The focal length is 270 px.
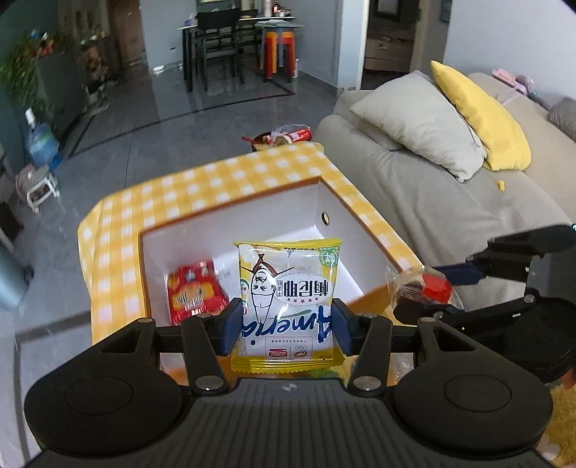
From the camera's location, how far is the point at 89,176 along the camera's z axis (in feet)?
4.574

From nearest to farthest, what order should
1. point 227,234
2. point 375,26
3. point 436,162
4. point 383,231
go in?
point 227,234 < point 383,231 < point 436,162 < point 375,26

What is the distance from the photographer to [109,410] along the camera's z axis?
0.041 m

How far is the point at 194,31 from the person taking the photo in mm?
2160

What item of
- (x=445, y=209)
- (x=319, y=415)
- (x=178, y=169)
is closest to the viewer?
(x=319, y=415)

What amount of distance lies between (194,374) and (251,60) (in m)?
4.170

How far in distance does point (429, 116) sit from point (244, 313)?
2.566 feet

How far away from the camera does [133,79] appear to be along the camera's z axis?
10.617 feet

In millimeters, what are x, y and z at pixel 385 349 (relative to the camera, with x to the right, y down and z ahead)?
(30, 34, 76)

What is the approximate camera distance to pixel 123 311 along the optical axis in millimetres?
376

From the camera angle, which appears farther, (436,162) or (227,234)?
(436,162)

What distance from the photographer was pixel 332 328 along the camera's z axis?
142 mm

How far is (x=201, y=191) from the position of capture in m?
0.580

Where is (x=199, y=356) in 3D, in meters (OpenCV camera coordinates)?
(-0.027, 0.035, 0.072)

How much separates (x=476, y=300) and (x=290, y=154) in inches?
23.08

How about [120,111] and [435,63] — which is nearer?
[435,63]

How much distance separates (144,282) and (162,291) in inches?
3.03

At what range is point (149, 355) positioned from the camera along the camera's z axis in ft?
0.229

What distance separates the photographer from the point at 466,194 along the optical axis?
0.586 m

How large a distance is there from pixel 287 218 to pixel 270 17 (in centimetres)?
296.1

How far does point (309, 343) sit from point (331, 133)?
0.870 meters

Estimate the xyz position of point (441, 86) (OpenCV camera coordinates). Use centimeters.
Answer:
(51.9, -52.6, 69.9)

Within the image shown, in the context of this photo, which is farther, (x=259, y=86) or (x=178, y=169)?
(x=259, y=86)
